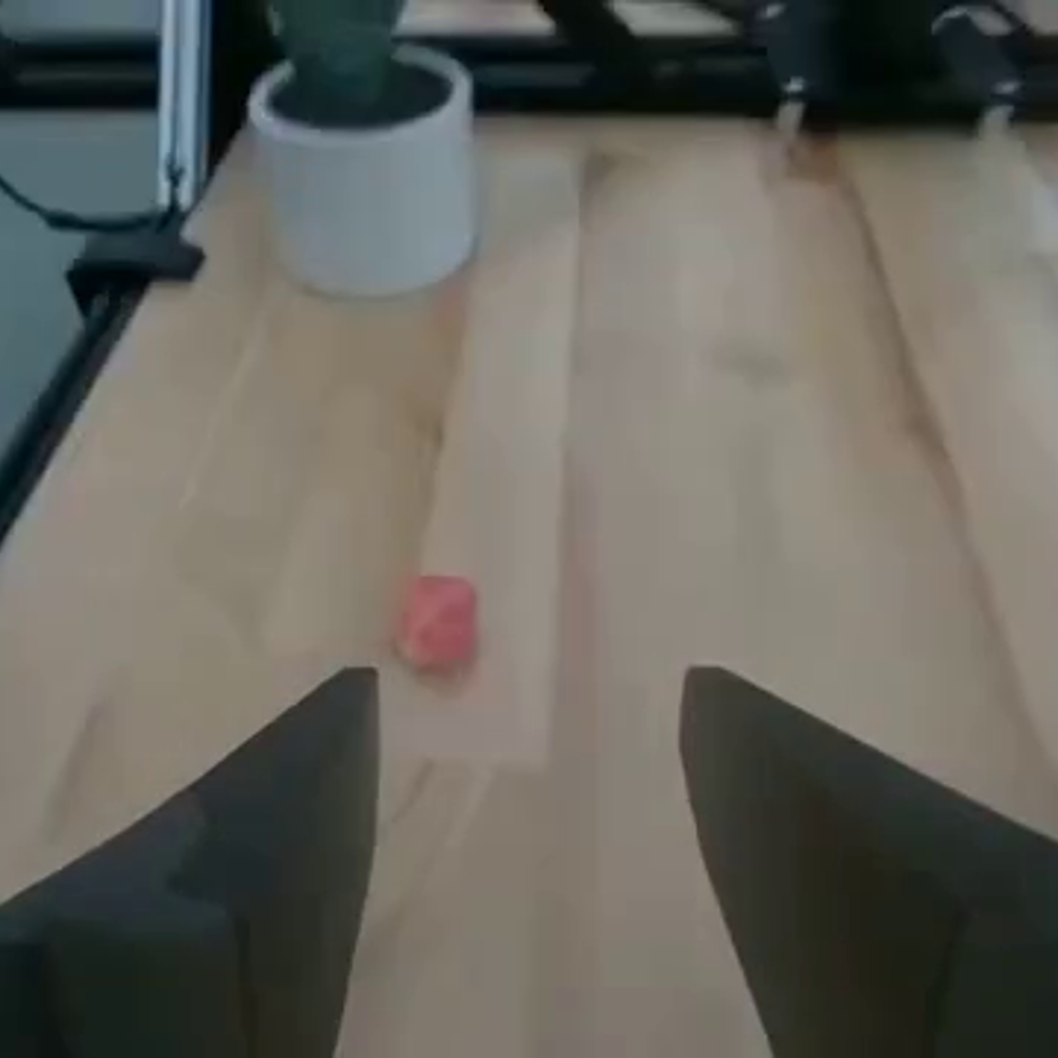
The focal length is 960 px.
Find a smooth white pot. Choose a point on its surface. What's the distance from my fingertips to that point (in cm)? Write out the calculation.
Where the fingertips would meet: at (546, 694), depth ≈ 10.9 cm
Smooth white pot: at (365, 186), depth ≈ 38.2 cm
Ahead = object depth - fingertip depth = 38.2 - 10.9 = 27.3 cm
Right of the fingertips ≈ -4.6 cm
Down from the fingertips ≈ -15.7 cm
Straight-line distance = √(ahead² + right² + down²) = √(27.3² + (-4.6)² + (-15.7)²) = 31.8 cm
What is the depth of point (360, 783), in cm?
8.9
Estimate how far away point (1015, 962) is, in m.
0.054
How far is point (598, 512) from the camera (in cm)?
33.3
